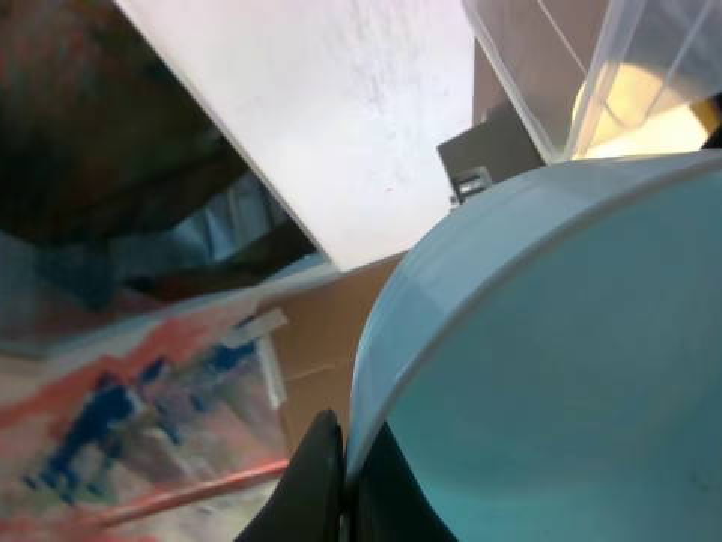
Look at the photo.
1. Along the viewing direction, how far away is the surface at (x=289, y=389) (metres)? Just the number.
1.28
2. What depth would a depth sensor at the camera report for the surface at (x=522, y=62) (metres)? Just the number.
0.24
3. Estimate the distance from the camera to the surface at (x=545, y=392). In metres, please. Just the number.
0.15
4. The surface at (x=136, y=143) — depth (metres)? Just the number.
1.48
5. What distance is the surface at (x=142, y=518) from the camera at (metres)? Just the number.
1.27
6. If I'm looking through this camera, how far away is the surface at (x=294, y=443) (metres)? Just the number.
1.24
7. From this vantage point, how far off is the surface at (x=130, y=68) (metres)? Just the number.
1.49
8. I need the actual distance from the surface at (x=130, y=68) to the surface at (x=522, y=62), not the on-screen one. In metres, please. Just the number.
1.58
